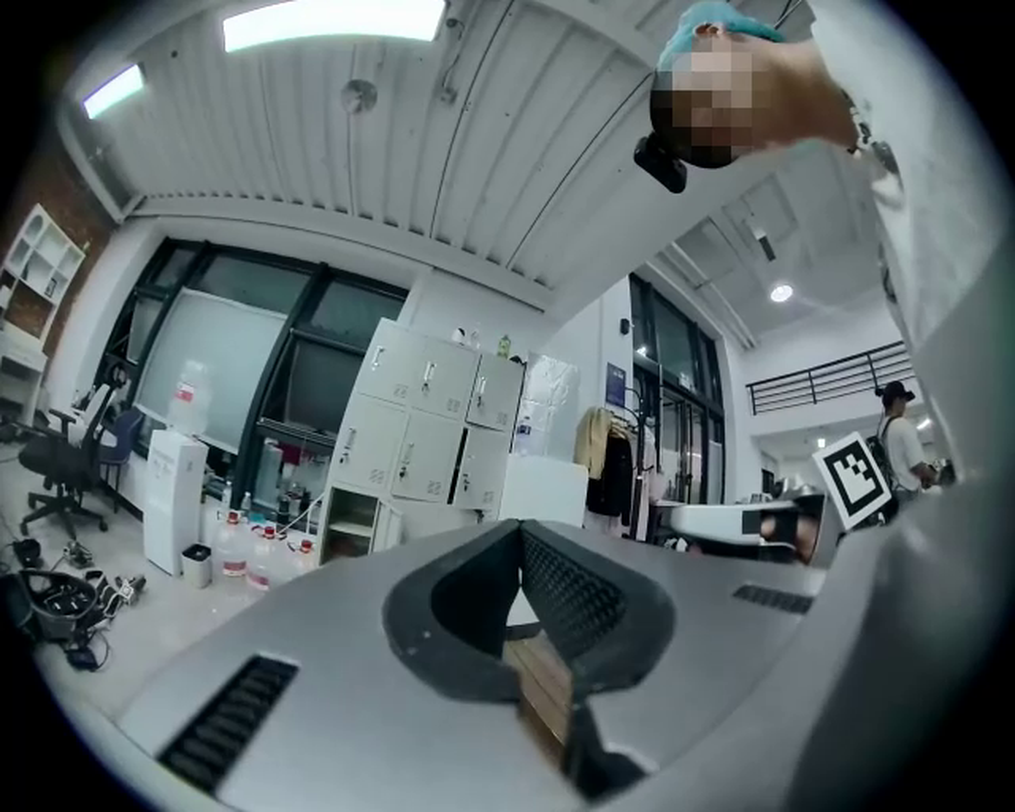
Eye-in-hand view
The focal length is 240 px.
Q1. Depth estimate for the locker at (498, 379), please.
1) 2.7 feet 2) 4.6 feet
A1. 2

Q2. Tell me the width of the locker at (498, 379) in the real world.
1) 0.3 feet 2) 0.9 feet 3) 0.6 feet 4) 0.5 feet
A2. 2

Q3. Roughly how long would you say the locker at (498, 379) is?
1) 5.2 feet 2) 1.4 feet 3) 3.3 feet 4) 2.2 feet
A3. 2

